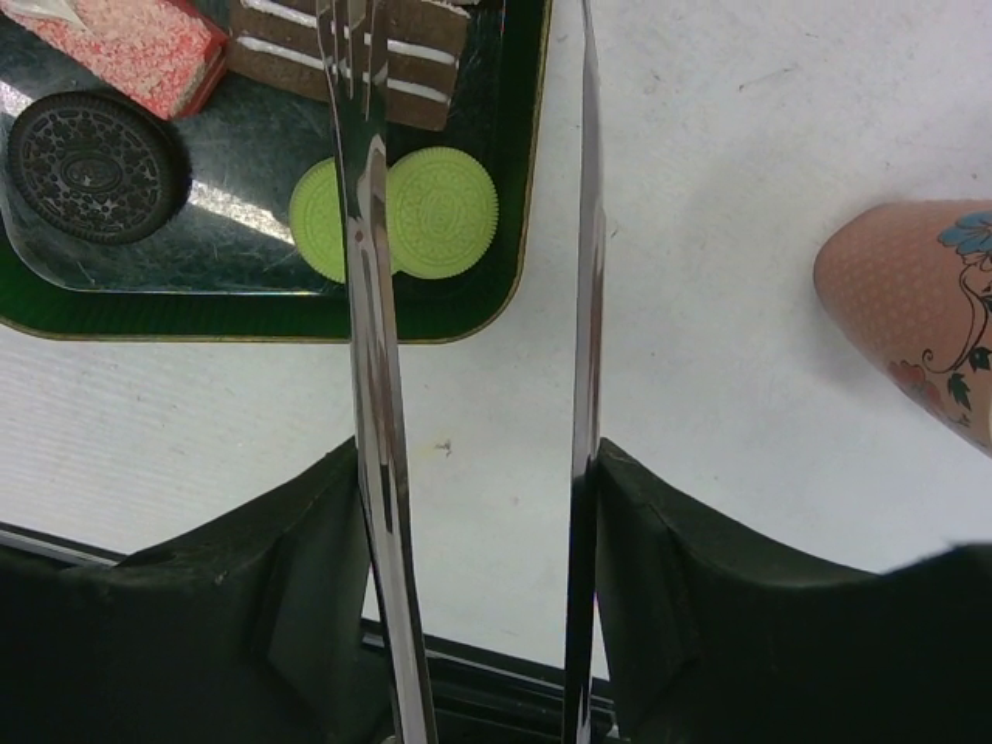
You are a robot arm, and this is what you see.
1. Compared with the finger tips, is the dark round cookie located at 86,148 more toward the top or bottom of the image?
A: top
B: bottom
A
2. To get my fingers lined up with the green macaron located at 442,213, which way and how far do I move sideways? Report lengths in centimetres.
left by 1.4 centimetres
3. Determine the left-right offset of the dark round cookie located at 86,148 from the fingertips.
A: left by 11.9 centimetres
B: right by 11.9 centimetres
A
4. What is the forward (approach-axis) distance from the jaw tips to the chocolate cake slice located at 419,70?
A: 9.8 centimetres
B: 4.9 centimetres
A
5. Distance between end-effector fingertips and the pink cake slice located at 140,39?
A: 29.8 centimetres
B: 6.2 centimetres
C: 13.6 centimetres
C
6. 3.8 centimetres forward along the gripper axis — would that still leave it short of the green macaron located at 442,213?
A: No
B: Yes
B
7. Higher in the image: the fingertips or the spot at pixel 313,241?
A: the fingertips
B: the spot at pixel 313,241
B
